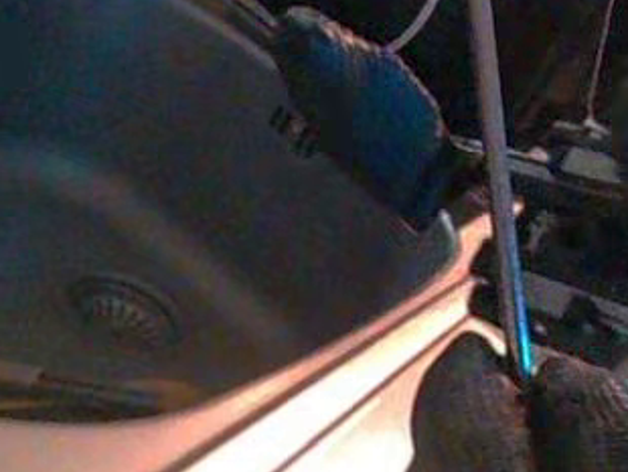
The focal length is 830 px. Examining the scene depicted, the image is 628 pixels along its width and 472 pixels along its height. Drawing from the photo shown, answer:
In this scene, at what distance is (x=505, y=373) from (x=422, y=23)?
0.600 meters

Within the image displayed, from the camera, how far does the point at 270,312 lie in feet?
2.122

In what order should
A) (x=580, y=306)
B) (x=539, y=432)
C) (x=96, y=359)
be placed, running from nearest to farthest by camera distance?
(x=539, y=432), (x=580, y=306), (x=96, y=359)

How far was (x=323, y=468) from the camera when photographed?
291mm

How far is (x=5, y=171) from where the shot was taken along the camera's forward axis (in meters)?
0.636

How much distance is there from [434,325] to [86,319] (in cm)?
27.9

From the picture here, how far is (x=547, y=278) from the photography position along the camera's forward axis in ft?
0.654

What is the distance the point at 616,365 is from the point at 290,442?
12.6 cm

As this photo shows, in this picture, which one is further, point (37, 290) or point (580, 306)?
point (37, 290)

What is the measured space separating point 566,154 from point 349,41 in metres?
0.064

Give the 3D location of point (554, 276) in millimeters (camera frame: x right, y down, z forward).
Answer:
(60, 10, 199)

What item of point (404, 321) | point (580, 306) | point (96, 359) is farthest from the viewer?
point (96, 359)

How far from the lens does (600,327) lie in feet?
0.646

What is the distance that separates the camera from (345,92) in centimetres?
18.3

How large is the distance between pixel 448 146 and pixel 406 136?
0.017m

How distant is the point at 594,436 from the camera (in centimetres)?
6.9

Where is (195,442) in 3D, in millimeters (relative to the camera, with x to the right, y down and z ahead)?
(-38, 66, 263)

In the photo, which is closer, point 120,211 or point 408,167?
point 408,167

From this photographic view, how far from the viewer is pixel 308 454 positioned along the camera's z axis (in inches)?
11.47

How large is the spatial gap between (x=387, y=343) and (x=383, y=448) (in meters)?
0.070

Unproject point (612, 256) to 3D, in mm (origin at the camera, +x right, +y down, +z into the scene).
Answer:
(75, 5, 197)

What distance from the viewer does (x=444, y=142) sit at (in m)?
0.208

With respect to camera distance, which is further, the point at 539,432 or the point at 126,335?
the point at 126,335
